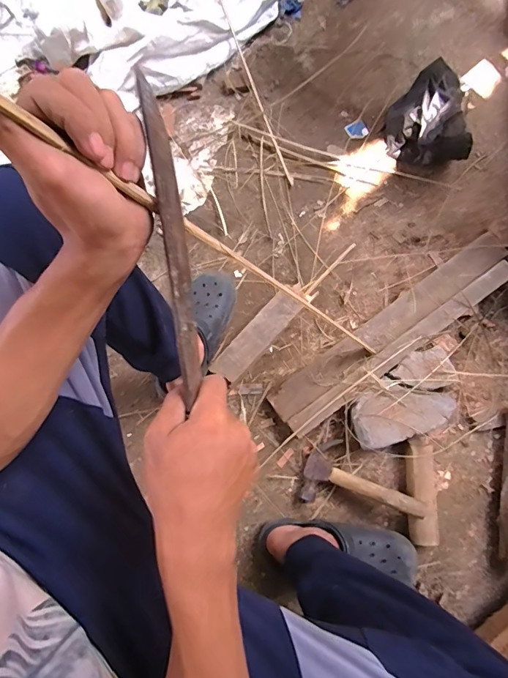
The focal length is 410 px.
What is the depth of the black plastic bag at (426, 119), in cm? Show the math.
Edge pixels: (439, 57), (438, 166)
Physical size parallel to the image plane ≈ 22.6 cm
Size in the image = √((439 - 438)² + (166 - 57)²) = 109 px
Depth = focal length · physical size / size in the image = 410 · 22.6 / 109 = 85.0 cm
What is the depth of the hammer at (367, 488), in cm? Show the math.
Edge pixels: (306, 461), (423, 518)
Physical size parallel to the image plane ≈ 23.5 cm
Size in the image = √((423 - 306)² + (518 - 461)²) = 130 px
Depth = focal length · physical size / size in the image = 410 · 23.5 / 130 = 74.1 cm
